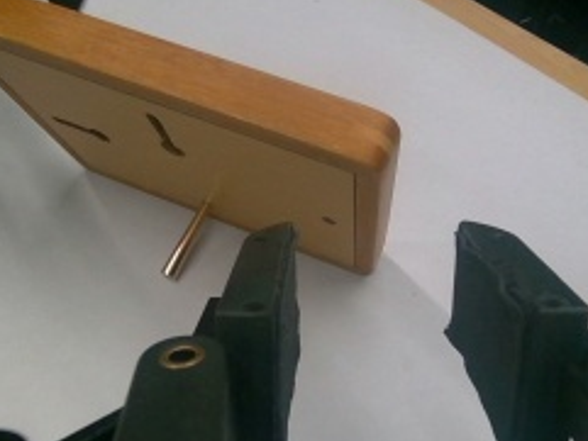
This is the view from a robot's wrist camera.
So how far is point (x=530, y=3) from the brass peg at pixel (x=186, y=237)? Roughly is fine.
71 inches.
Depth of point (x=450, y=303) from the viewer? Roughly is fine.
10 inches.
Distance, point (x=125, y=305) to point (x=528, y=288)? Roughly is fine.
8 inches.
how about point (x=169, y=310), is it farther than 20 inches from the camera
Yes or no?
No.
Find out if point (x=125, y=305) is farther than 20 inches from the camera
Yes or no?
No.
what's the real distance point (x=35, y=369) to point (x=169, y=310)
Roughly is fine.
2 inches.
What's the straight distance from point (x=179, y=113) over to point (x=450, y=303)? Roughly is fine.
6 inches.
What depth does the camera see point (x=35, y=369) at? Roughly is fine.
9 inches.
